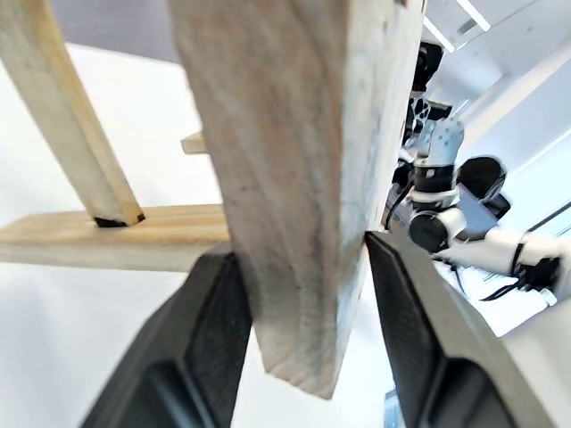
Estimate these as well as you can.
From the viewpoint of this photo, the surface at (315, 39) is 5.2 cm away.
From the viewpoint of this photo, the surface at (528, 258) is 36.7 cm away.
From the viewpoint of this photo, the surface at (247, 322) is 8.8 cm away.
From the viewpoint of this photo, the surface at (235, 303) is 7.9 cm away.
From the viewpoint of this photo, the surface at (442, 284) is 6.5 cm away.
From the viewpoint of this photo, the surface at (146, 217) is 14.1 cm away.
